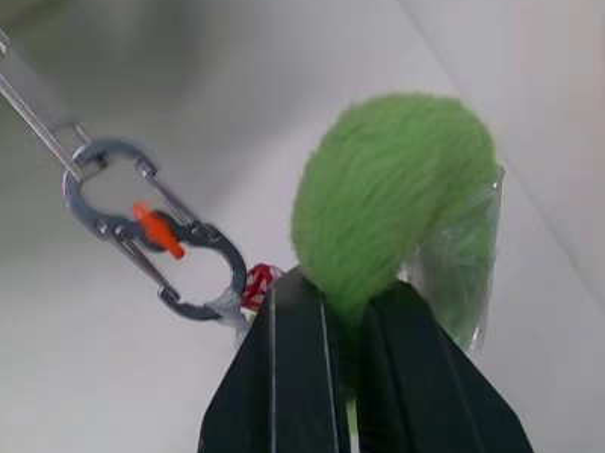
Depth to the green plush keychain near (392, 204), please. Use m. 0.080m
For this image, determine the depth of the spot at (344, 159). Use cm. 8.0cm
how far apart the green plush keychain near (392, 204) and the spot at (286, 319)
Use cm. 2.1cm
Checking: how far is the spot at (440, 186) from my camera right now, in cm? 8.7cm
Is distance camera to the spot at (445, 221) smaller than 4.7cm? no
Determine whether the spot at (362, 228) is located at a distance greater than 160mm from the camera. no
